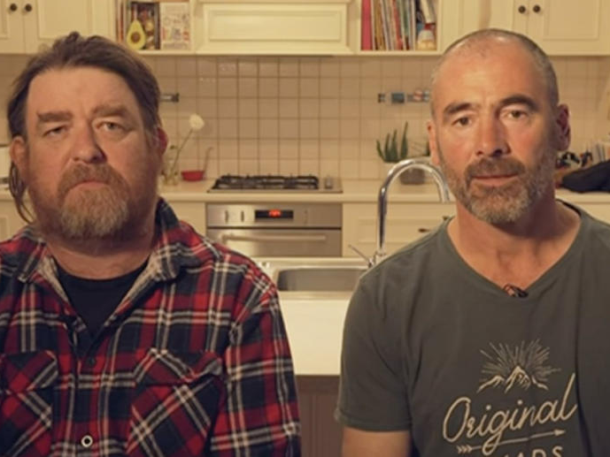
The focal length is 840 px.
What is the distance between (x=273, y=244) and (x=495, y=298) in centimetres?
241

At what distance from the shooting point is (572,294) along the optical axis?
128cm

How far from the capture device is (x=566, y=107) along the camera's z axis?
1334 mm

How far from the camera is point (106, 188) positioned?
129 centimetres

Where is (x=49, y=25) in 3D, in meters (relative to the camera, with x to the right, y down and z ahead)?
(-1.14, -0.90, 3.75)

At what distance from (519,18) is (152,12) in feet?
5.34

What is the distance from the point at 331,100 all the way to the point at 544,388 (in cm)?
305

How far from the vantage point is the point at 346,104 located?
4.17 m

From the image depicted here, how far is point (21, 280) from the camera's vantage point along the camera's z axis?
1.31 metres

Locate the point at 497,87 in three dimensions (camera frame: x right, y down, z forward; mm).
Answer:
(288, -212, 1260)

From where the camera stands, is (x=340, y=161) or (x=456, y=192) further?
(x=340, y=161)

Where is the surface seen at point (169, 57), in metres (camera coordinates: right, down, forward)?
(-0.66, -0.83, 4.10)

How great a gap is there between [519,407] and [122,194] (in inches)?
26.9

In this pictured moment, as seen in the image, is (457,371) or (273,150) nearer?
(457,371)

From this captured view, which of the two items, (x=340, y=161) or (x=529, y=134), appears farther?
(x=340, y=161)

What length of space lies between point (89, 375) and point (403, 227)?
8.28 feet

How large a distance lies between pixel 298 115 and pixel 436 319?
118 inches

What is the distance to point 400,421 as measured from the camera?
131 cm

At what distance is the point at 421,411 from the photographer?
50.8 inches

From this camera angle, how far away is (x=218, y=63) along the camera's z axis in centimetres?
413

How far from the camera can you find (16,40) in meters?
3.78
